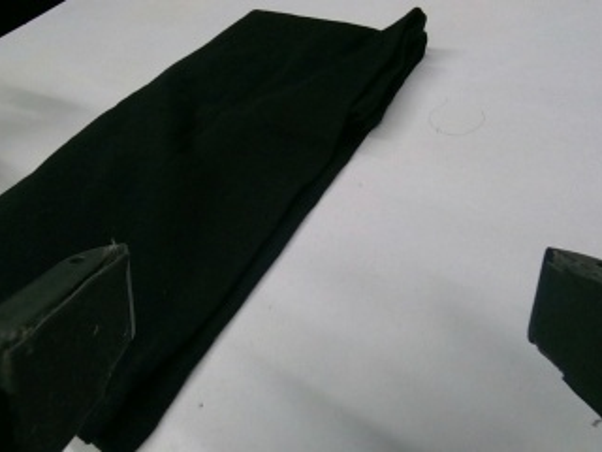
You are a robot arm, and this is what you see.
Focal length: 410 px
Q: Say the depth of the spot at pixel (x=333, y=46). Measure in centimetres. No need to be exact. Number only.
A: 31
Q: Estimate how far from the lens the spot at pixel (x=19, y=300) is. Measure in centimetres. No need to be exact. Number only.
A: 6
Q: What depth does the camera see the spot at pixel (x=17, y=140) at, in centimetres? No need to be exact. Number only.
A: 34
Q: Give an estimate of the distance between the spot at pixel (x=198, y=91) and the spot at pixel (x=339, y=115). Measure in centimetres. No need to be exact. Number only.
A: 13
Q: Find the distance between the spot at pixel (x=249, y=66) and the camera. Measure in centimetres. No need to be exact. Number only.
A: 33
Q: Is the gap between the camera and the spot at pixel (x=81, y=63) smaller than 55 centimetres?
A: yes
